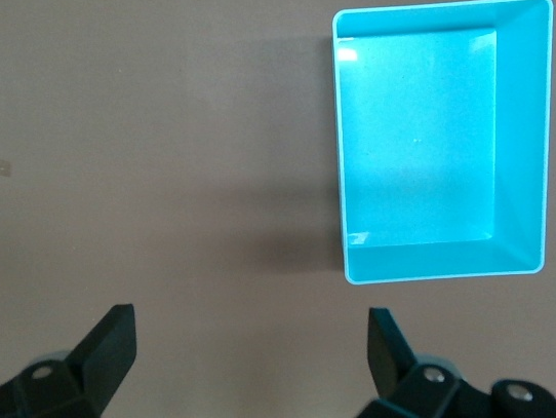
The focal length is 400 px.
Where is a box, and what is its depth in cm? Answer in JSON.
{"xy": [520, 130], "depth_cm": 50.3}
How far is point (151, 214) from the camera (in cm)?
58.0
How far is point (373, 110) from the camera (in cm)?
55.2
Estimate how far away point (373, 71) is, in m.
0.545
